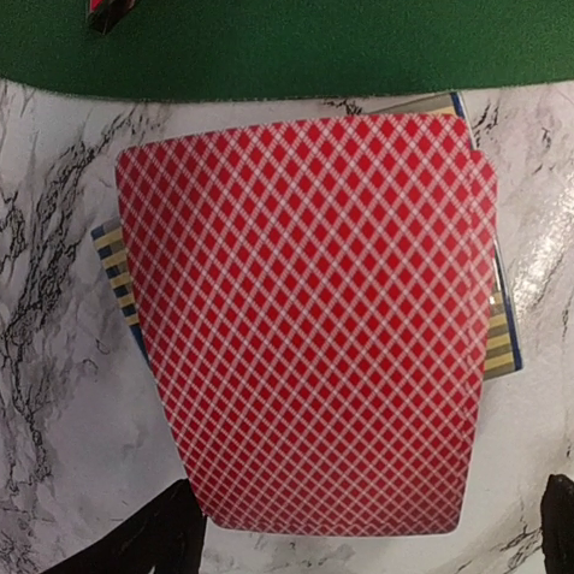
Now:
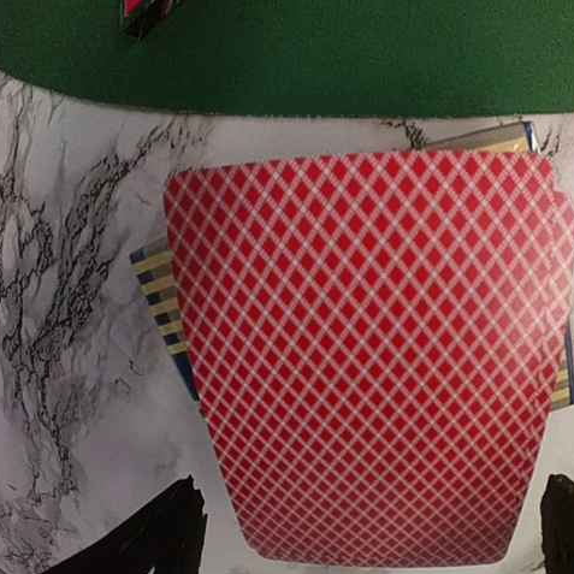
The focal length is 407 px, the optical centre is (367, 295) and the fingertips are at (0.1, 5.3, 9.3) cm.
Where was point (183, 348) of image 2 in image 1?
[141, 320]
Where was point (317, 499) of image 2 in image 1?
[274, 470]
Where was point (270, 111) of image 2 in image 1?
[220, 96]
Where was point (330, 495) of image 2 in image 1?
[285, 466]
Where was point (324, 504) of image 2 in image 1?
[280, 476]
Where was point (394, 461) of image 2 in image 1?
[343, 430]
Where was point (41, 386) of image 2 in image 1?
[15, 371]
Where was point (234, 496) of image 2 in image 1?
[196, 469]
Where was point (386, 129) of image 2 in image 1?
[328, 108]
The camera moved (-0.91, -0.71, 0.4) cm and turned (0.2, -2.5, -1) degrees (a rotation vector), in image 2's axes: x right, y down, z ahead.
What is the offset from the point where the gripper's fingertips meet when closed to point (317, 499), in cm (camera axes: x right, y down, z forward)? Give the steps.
Same point in image 1: (274, 470)
Lens distortion: too large to triangulate
Depth ≈ 7.8 cm
Right of the camera ≈ -1.0 cm
Down from the camera ≈ 4.3 cm
From the fingertips = (right, down, depth) − fingertips = (-1.0, 4.3, 7.8) − (0.1, 5.3, 9.3) = (-1.1, -1.0, -1.5) cm
If I closed now, would that point be between the fingertips? maybe
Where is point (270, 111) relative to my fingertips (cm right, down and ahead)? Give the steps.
Same point in image 1: (220, 96)
Lens distortion: too large to triangulate
Depth ≈ 8.7 cm
Right of the camera ≈ -2.3 cm
Down from the camera ≈ -4.3 cm
From the fingertips = (right, down, depth) − fingertips = (-2.3, -4.3, 8.7) − (0.1, 5.3, 9.3) = (-2.4, -9.6, -0.6) cm
If I closed now, would that point be between the fingertips? no
